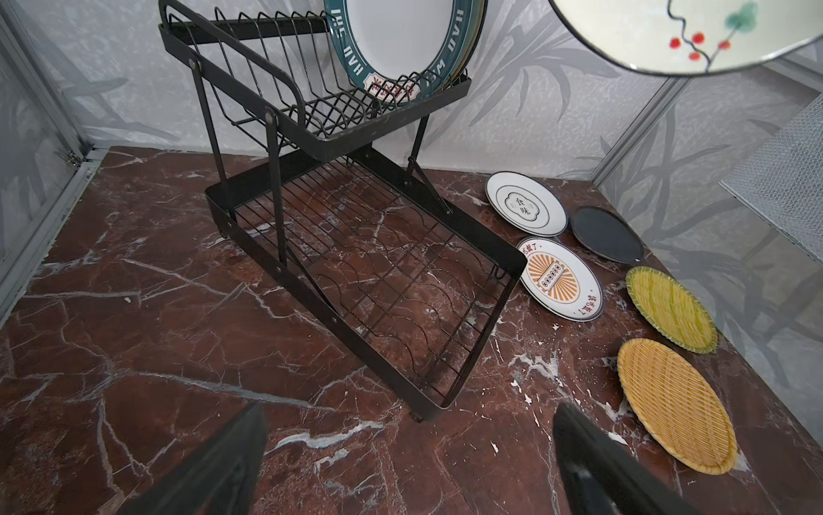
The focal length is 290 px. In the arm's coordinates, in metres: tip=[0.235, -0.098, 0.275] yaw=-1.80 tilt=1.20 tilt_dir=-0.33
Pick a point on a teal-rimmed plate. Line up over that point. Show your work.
Teal-rimmed plate: pixel (400, 45)
Going straight down, the gripper lands at: (342, 492)
Gap right in the image ≈ -0.008 m, ignoring height (the point only appears right of the landing spot because of the viewpoint)
Gap up in the image ≈ 0.415 m
Image right, in the arm's axes = (cos(yaw), sin(yaw)) = (cos(-1.80), sin(-1.80)) = (-0.227, -0.974)
Image up, in the arm's axes = (-sin(yaw), cos(yaw)) = (0.974, -0.227)
Move = gap right * image right + gap up * image up = -0.008 * (-0.227, -0.974) + 0.415 * (0.974, -0.227) = (0.406, -0.086) m
Goal = tip + move = (0.235, -0.098) + (0.406, -0.086) = (0.641, -0.184) m
Length of the move = sqrt(0.406^2 + (-0.086)^2) = 0.415 m
Already lined up (within 0.02 m)? 0.415 >= 0.02, so no
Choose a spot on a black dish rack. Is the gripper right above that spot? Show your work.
Black dish rack: pixel (481, 237)
Going straight down, the gripper lands at: (342, 492)
Gap right in the image ≈ 0.186 m
Gap up in the image ≈ 0.332 m
Image right, in the arm's axes = (cos(yaw), sin(yaw)) = (cos(-1.80), sin(-1.80)) = (-0.227, -0.974)
Image up, in the arm's axes = (-sin(yaw), cos(yaw)) = (0.974, -0.227)
Move = gap right * image right + gap up * image up = 0.186 * (-0.227, -0.974) + 0.332 * (0.974, -0.227) = (0.281, -0.257) m
Goal = tip + move = (0.235, -0.098) + (0.281, -0.257) = (0.516, -0.355) m
Length of the move = sqrt(0.281^2 + (-0.257)^2) = 0.381 m
Lined up (within 0.02 m)? 0.381 >= 0.02, so no
